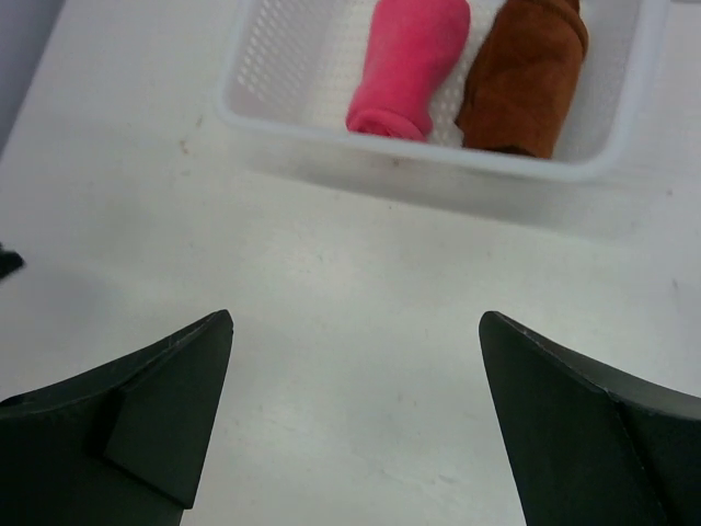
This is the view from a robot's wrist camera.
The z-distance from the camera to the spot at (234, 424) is 441 mm.
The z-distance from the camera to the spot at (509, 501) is 364 mm.
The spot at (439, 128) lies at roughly 432 mm from the camera.
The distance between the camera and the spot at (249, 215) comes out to 481 mm.
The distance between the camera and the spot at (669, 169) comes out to 378 mm.
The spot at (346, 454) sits 406 mm from the camera.
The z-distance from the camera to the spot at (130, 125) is 553 mm.
